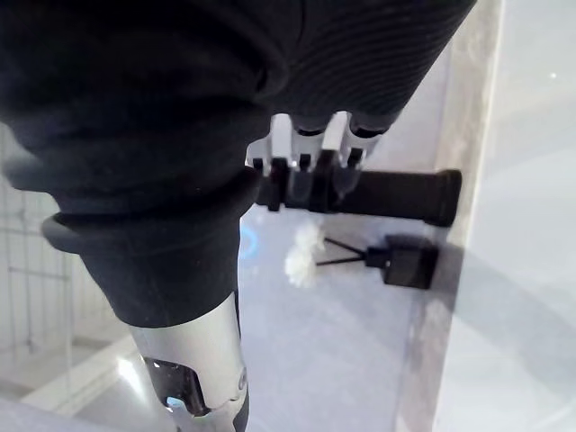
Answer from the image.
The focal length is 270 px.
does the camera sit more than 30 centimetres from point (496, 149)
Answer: No.
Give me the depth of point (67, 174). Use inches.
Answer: About 1.7 inches.
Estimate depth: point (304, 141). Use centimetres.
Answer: That's 12.0 centimetres.
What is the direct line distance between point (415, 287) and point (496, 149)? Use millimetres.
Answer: Straight line: 140 millimetres.
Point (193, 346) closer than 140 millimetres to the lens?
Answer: Yes.
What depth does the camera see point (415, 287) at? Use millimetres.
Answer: Estimated at 270 millimetres.
